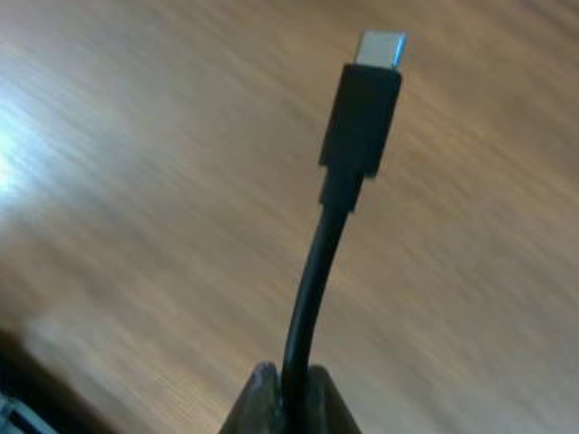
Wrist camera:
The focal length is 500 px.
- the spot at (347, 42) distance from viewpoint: 0.27m
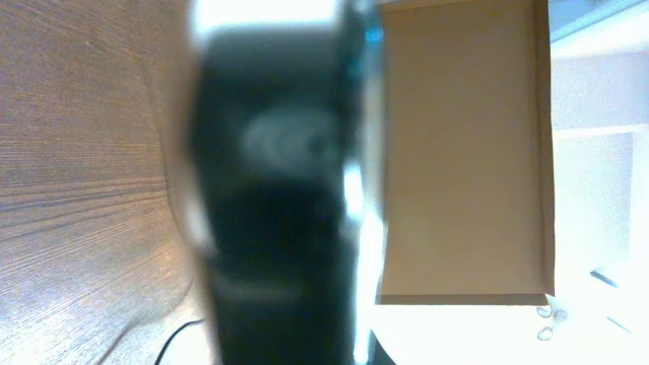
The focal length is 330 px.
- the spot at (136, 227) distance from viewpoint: 0.38m
